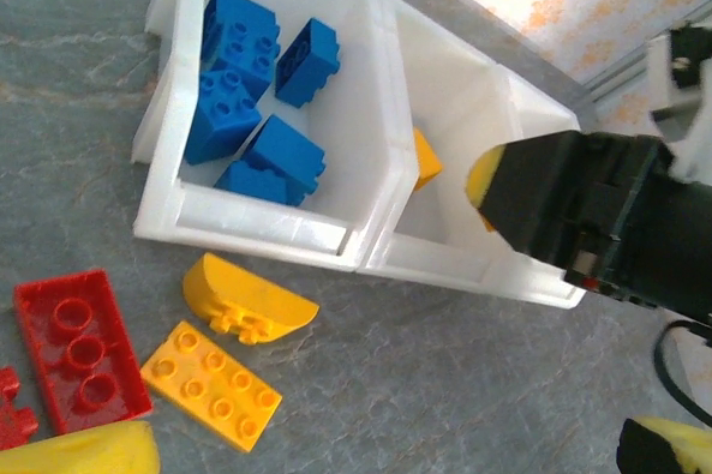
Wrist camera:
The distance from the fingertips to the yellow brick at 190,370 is 153 millimetres.
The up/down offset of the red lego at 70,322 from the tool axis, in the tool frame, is 30 millimetres down.
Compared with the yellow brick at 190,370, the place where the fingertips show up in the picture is lower.
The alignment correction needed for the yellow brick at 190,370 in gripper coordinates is 90 millimetres left and 65 millimetres down.
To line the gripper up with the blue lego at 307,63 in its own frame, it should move 49 millimetres left and 60 millimetres up.
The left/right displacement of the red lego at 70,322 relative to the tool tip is 128 millimetres left.
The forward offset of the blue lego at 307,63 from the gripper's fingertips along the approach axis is 253 millimetres.
